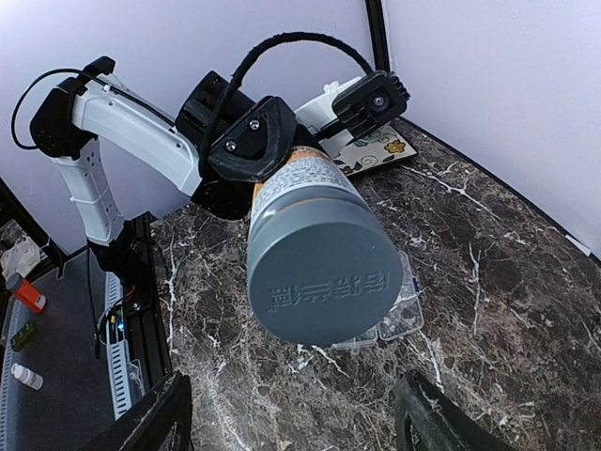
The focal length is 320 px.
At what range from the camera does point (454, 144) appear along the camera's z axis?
2.260 ft

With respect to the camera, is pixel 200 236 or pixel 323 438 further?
pixel 200 236

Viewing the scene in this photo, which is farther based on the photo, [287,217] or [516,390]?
[516,390]

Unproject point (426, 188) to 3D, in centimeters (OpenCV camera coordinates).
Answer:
(27.1, -7.6, 60.4)

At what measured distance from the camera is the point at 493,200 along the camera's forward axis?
53.8 centimetres

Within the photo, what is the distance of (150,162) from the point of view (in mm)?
338

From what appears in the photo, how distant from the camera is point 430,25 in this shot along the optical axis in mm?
562

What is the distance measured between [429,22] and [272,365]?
2.392ft

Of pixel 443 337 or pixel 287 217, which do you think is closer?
pixel 287 217

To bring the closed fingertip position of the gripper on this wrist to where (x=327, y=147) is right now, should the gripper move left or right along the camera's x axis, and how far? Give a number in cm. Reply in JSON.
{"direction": "right", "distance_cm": 2.8}

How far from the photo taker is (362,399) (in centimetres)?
37.0

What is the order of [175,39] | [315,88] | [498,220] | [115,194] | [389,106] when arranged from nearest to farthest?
[389,106]
[498,220]
[175,39]
[115,194]
[315,88]

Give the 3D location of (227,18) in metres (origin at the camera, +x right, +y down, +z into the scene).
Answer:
(-0.138, -0.447, 0.585)

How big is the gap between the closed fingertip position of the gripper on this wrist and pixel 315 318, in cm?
2.5

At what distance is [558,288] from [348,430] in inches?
15.19

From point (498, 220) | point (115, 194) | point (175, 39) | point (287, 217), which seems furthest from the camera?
point (115, 194)

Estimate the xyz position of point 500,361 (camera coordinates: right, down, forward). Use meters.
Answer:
(0.283, 0.183, 0.347)

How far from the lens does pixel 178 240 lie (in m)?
0.671

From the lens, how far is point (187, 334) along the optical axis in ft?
1.638

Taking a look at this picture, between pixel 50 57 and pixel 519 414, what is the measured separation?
993mm

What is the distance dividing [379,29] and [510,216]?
1.840 ft

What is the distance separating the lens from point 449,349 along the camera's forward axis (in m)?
0.383

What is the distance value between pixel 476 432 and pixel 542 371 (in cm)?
42.2

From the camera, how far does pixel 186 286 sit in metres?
0.576

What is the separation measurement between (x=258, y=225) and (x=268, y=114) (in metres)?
0.111

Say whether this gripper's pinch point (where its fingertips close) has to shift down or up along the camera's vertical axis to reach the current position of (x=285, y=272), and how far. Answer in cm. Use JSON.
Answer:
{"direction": "up", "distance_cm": 3.8}

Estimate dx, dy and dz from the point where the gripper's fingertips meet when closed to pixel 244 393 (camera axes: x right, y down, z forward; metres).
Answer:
(-0.067, 0.184, 0.318)
